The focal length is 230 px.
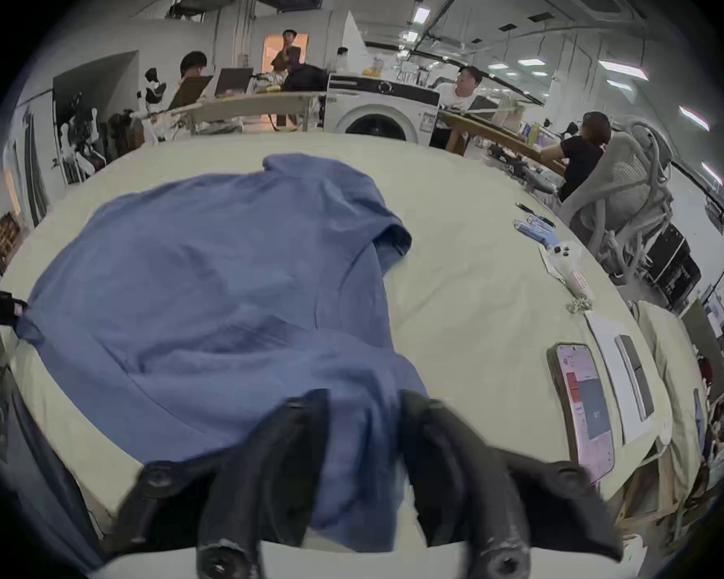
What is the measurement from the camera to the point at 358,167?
0.45m

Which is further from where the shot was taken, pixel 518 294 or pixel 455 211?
pixel 455 211

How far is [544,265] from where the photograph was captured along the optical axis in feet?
1.01

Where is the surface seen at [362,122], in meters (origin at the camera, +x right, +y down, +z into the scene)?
(0.002, -0.894, 1.029)

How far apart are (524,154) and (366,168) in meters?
1.20

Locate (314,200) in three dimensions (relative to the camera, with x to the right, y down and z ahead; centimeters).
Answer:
(-6.3, -11.9, 28.8)

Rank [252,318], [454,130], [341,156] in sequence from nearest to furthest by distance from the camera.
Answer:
[252,318], [341,156], [454,130]

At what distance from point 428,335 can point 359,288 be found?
2.86 inches

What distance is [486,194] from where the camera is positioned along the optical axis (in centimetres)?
49.0

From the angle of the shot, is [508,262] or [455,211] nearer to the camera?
[508,262]

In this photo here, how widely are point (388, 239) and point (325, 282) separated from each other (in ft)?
0.31

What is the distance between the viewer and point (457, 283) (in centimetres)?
24.1

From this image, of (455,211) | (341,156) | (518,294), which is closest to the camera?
(518,294)

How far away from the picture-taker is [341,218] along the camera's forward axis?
0.27 meters

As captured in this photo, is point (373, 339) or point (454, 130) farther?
point (454, 130)

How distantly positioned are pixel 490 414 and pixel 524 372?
62 mm

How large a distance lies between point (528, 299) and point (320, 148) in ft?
2.00

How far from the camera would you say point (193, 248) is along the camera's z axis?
21.4 cm

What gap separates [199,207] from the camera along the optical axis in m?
0.27

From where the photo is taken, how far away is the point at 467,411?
14.8 cm

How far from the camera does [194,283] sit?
0.18 meters

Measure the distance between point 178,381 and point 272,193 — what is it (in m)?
0.27

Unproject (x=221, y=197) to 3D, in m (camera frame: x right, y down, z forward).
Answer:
(-0.214, -0.141, 0.292)
